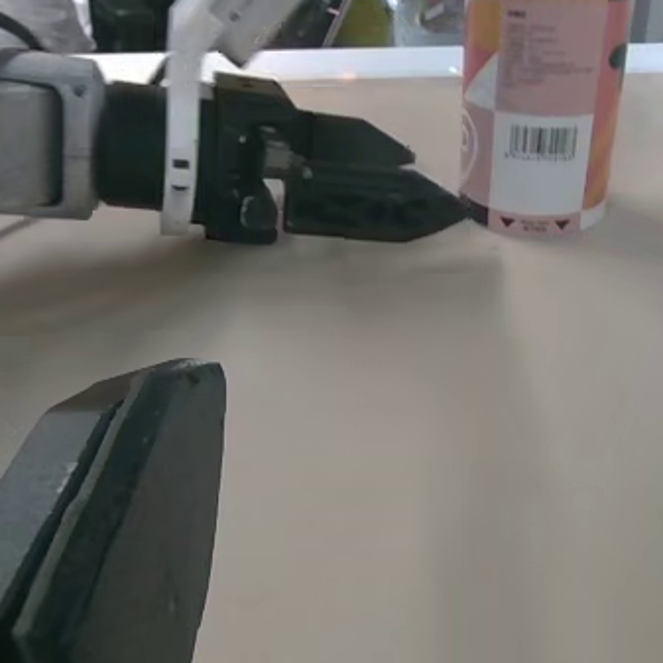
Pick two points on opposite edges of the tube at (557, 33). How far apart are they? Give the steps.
True span ~ 6.6 cm
Edges: (464, 28), (627, 37)
Span in pixels = sqrt((627 - 464)**2 + (37 - 28)**2) = 163 px
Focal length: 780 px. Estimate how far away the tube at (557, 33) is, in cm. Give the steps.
Distance from the camera = focal length * true span / span in pixels = 780 * 6.6 / 163 = 31.6 cm
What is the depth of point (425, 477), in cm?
20.5
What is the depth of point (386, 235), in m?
0.323
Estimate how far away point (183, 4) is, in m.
0.281
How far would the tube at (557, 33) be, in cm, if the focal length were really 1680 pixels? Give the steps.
Distance from the camera = focal length * true span / span in pixels = 1680 * 6.6 / 163 = 68.0 cm
